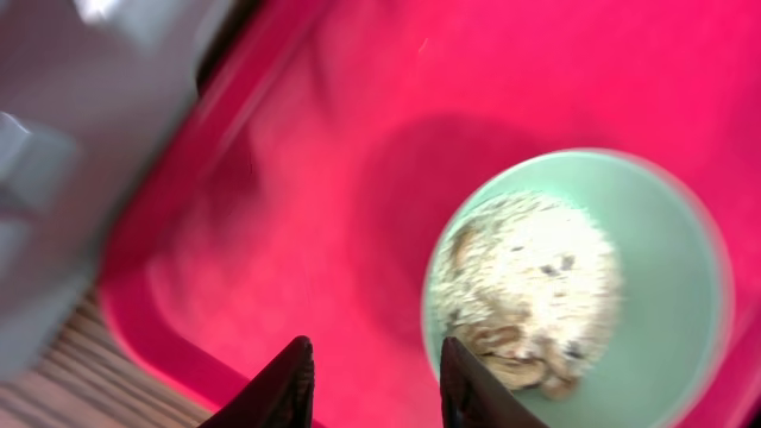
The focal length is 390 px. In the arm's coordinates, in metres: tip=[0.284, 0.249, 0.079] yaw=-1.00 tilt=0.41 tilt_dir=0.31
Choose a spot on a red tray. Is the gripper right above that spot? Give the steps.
Red tray: at (378, 100)
Going straight down, the gripper lands at: (356, 281)
Error right in the picture ~ 0.010 m
Error up in the picture ~ 0.084 m
Picture right, in the arm's axes = (cos(yaw), sin(yaw)) = (cos(-1.00), sin(-1.00)) = (0.540, -0.841)
Picture up, in the arm's axes = (-sin(yaw), cos(yaw)) = (0.841, 0.540)
Move = error right * picture right + error up * picture up = 0.010 * (0.540, -0.841) + 0.084 * (0.841, 0.540) = (0.076, 0.037) m
Target = tip + move = (0.284, 0.249) + (0.076, 0.037) = (0.360, 0.286) m
Length of the move = sqrt(0.076**2 + 0.037**2) = 0.085 m
Lined up (within 0.02 m)? 0.085 >= 0.02, so no
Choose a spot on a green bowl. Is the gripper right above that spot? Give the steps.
Green bowl: at (648, 379)
Going straight down, the gripper lands at: (356, 281)
Error right in the picture ~ 0.130 m
Error up in the picture ~ -0.043 m
Picture right, in the arm's axes = (cos(yaw), sin(yaw)) = (cos(-1.00), sin(-1.00)) = (0.540, -0.841)
Picture up, in the arm's axes = (-sin(yaw), cos(yaw)) = (0.841, 0.540)
Move = error right * picture right + error up * picture up = 0.130 * (0.540, -0.841) + (-0.043) * (0.841, 0.540) = (0.034, -0.133) m
Target = tip + move = (0.284, 0.249) + (0.034, -0.133) = (0.318, 0.116) m
Length of the move = sqrt(0.034**2 + (-0.133)**2) = 0.137 m
Lined up (within 0.02 m)? 0.137 >= 0.02, so no
